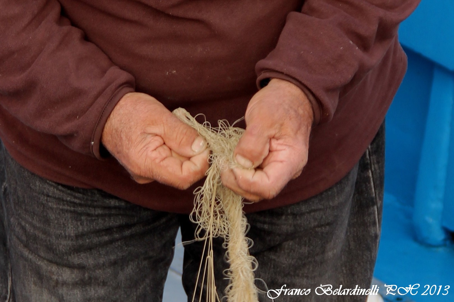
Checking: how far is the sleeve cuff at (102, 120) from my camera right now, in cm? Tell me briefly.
Seen from the camera, the sleeve cuff at (102, 120) lies at a depth of 81.4 cm.

